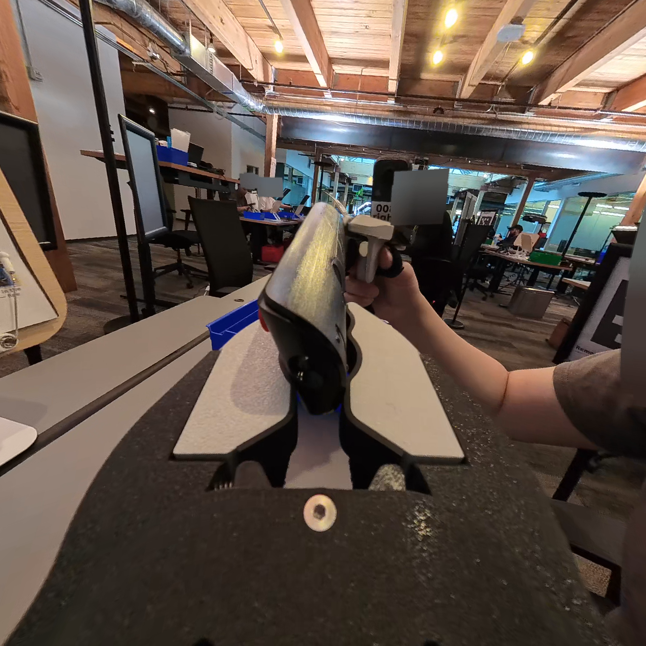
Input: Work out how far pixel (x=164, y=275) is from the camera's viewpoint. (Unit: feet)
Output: 10.7ft
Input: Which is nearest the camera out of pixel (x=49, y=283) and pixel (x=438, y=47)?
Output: pixel (x=49, y=283)
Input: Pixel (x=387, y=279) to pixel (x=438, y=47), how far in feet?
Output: 18.4ft
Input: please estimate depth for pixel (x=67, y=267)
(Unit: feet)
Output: 7.9ft
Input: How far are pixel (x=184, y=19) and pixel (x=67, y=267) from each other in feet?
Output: 14.5ft
